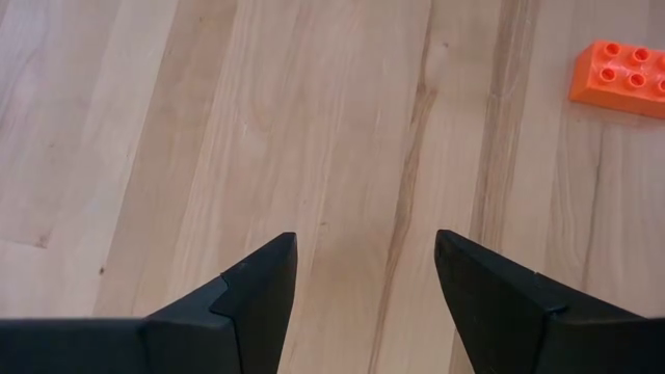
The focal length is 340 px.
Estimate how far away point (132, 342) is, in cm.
3.5
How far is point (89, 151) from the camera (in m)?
0.240
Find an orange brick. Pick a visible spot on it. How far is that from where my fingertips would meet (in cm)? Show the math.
Where the fingertips would meet: at (366, 249), depth ≈ 11.0 cm
Orange brick: at (619, 69), depth ≈ 19.7 cm
Forward = object depth − fingertip depth = 19.7 − 11.0 = 8.7 cm
Right of the fingertips ≈ 15.8 cm
Down from the fingertips ≈ -9.1 cm
Distance = √(forward² + right² + down²) = √(8.7² + 15.8² + (-9.1)²) = 20.2 cm
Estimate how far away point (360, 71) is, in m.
0.231
